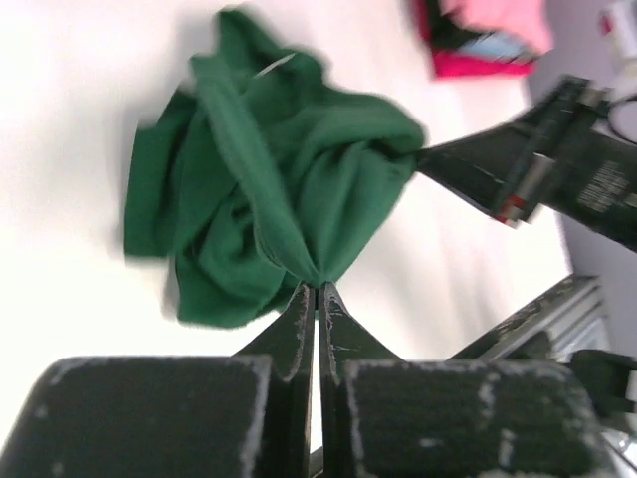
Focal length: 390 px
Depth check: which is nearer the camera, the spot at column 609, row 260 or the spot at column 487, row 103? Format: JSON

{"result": "spot at column 487, row 103"}

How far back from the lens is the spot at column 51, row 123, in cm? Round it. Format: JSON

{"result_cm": 28}

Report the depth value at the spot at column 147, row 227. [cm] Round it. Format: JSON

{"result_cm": 30}

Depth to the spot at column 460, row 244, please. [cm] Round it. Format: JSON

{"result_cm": 50}

